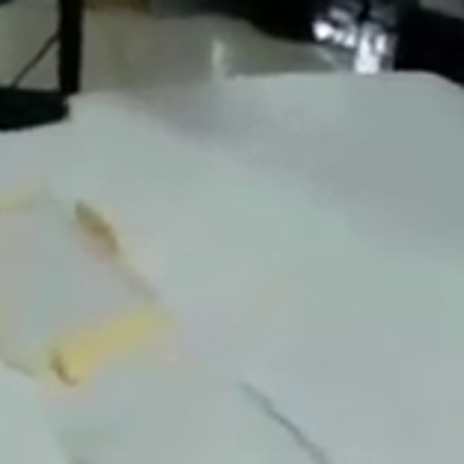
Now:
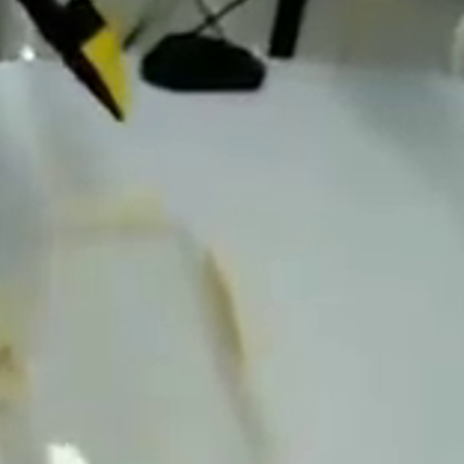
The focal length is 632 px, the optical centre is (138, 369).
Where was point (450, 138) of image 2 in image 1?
[217, 115]
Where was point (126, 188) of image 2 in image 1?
[0, 192]
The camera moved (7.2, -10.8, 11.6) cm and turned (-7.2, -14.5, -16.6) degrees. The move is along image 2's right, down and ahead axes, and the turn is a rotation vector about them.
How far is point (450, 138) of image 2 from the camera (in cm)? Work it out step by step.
In image 1: (217, 115)
Lens distortion: too large to triangulate
Depth ≈ 45.7 cm
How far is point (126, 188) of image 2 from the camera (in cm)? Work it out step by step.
In image 1: (0, 192)
Lens distortion: too large to triangulate
Depth ≈ 36.5 cm
